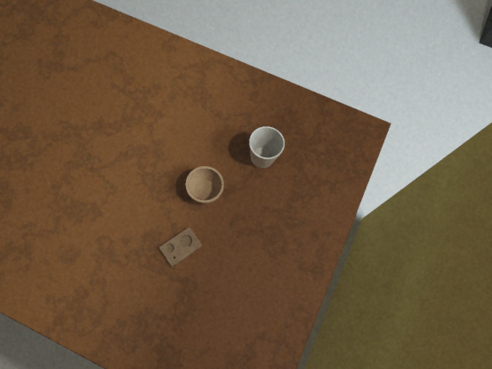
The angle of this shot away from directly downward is 19 deg.
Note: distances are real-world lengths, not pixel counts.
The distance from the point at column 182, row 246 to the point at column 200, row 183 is 16 cm.
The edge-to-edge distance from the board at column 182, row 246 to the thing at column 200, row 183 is 6 cm.
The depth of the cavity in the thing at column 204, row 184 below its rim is 4 cm.
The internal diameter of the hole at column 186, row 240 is 3 cm.
